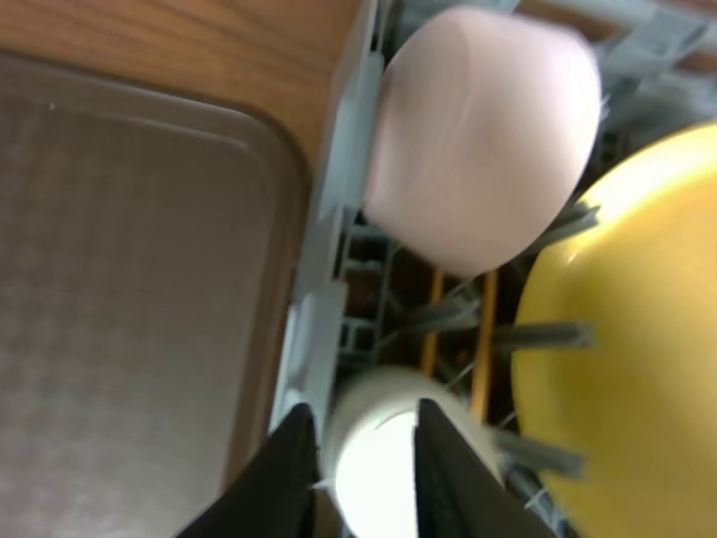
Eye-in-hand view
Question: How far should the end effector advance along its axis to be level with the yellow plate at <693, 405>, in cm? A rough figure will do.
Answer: Roughly 9cm.

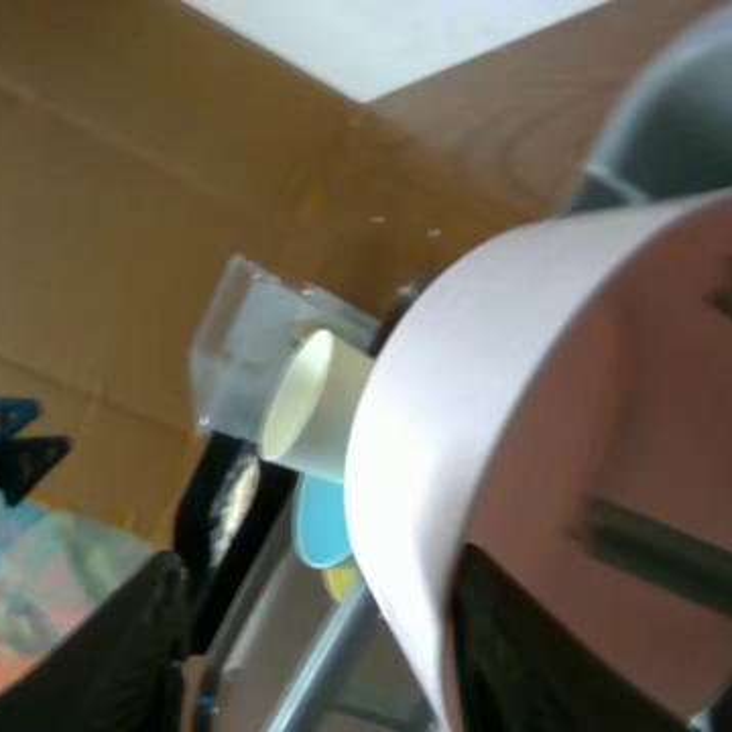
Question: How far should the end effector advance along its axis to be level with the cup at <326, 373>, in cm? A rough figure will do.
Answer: Roughly 21cm.

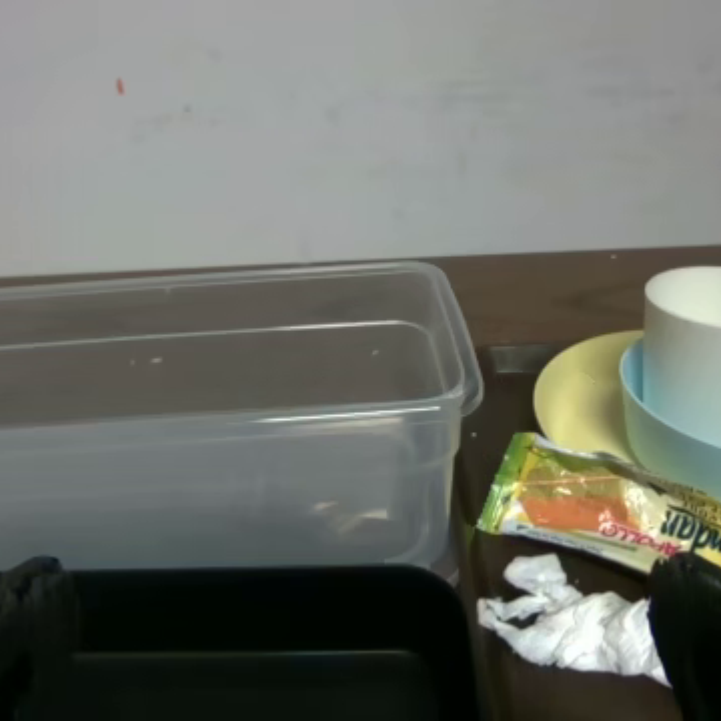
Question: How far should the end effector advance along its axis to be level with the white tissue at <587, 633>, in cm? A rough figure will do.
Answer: Roughly 10cm.

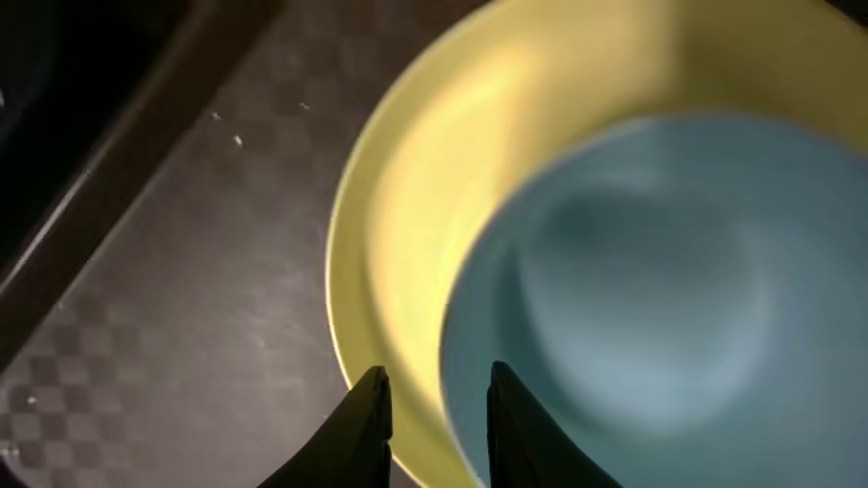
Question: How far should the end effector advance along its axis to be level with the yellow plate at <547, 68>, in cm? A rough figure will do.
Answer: Roughly 8cm.

